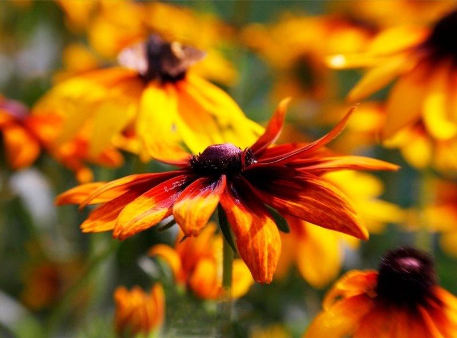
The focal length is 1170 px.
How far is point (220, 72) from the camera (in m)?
0.56
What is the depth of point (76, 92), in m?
0.45
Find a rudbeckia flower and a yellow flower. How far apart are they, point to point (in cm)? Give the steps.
Rudbeckia flower: at (235, 193), depth ≈ 32.8 cm
Yellow flower: at (149, 104), depth ≈ 42.3 cm
Offset across the image ≈ 4.3 cm
Depth offset = 42.3 - 32.8 = 9.5 cm
Distance = √(offset across the image² + depth offset²) = √(4.3² + 9.5²) = 10.4 cm
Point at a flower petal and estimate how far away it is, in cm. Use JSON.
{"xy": [307, 198], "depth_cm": 31.8}
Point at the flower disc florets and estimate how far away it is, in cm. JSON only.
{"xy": [221, 160], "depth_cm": 34.2}
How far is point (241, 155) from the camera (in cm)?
34.4
